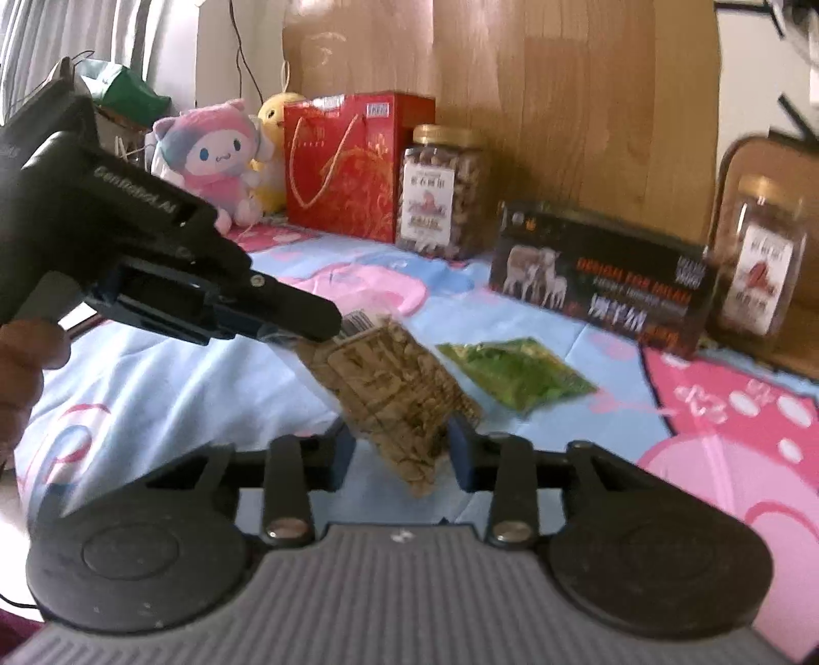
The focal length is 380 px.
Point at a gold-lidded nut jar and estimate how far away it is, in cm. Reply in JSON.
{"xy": [445, 167], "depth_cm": 39.0}
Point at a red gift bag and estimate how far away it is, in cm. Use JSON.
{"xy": [345, 144], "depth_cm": 44.7}
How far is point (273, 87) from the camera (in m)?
0.66
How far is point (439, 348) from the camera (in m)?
0.25
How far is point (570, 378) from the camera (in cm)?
21.6
